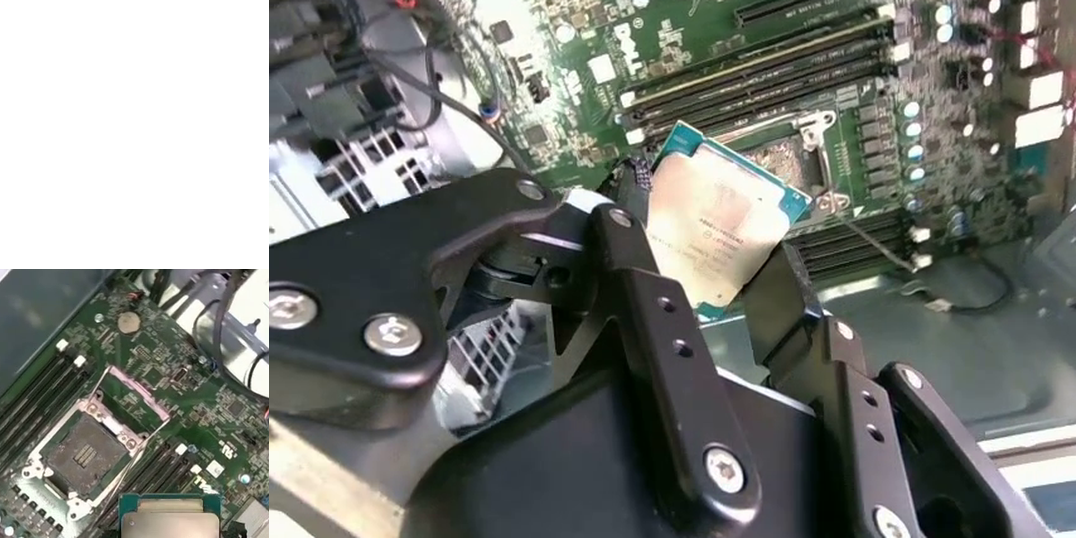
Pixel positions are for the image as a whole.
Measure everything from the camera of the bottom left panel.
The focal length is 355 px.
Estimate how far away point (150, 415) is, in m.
0.319
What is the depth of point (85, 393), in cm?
31.6
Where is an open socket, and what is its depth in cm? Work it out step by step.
Position in the image: (84, 452)
Opposite edges: (55, 489), (147, 391)
Size in pixels = √((147 − 55)² + (489 − 391)²) = 134 px
Actual size ≈ 12.0 cm
Depth = focal length × actual size ÷ size in pixels = 355 × 12.0 ÷ 134 = 31.8 cm
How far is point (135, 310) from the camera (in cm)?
32.0
